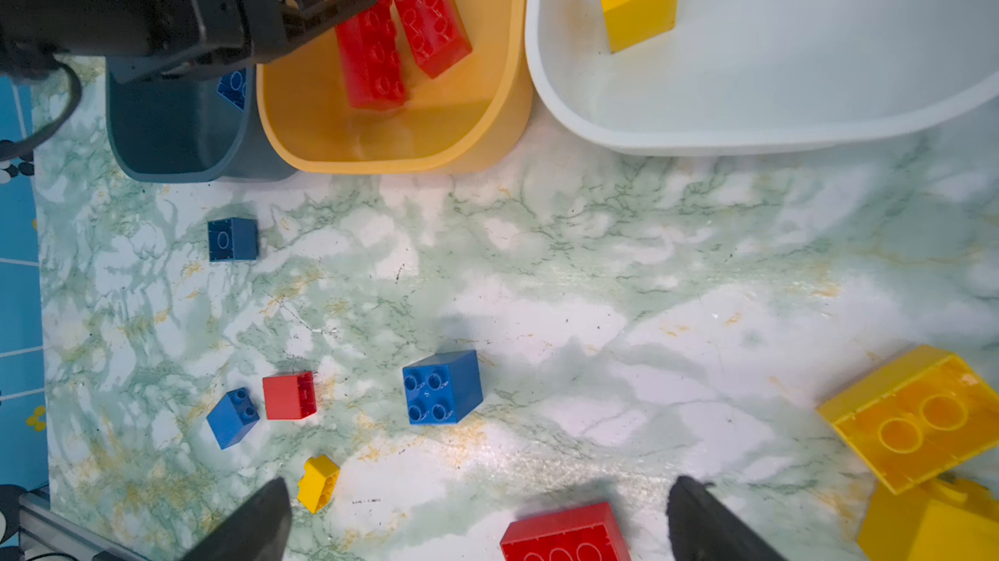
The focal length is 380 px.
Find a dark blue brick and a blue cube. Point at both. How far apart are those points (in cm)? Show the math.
Dark blue brick: at (232, 238), depth ≈ 30.8 cm
Blue cube: at (441, 385), depth ≈ 21.6 cm
Gap across the image ≈ 19.6 cm
Depth gap = 30.8 - 21.6 = 9.2 cm
Total distance = √(gap across the image² + depth gap²) = √(19.6² + 9.2²) = 21.7 cm
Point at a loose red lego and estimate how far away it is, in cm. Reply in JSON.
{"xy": [563, 550], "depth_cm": 20.9}
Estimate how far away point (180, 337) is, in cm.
37.8
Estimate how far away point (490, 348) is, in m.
0.25
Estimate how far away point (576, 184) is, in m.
0.22
